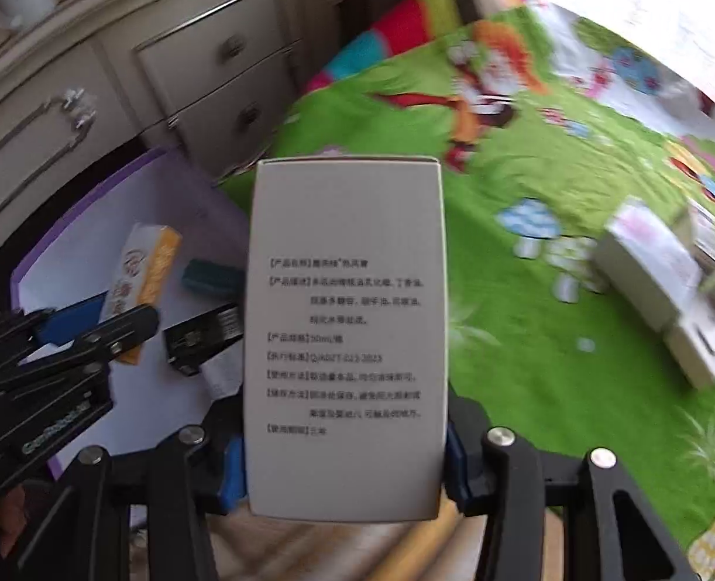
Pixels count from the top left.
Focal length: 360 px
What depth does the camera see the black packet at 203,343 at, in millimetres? about 294 millimetres
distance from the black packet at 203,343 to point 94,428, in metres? about 0.168 metres
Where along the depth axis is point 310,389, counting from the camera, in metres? about 0.080 metres
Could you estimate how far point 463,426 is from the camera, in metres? about 0.084 metres
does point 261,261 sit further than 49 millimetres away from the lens yes
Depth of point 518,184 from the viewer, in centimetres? about 27.5 centimetres
